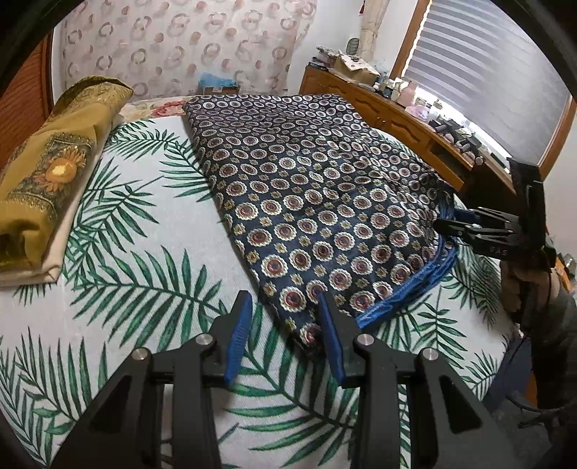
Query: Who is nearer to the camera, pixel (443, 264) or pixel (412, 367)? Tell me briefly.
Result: Checking pixel (443, 264) against pixel (412, 367), the one with less depth is pixel (412, 367).
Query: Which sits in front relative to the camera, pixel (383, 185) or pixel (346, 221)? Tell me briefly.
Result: Between pixel (383, 185) and pixel (346, 221), the one more in the foreground is pixel (346, 221).
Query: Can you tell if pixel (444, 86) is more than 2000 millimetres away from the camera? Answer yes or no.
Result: no
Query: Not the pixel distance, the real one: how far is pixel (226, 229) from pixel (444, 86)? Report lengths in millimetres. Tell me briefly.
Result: Pixel (444, 86) lies at a distance from pixel (226, 229) of about 1922 millimetres.
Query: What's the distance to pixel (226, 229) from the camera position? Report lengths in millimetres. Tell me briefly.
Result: The depth of pixel (226, 229) is 162 millimetres.
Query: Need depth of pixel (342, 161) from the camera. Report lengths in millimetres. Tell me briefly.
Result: From where the picture was taken, pixel (342, 161) is about 233 millimetres away.
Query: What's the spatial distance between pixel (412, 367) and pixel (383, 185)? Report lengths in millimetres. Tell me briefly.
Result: The distance of pixel (412, 367) from pixel (383, 185) is about 191 millimetres.
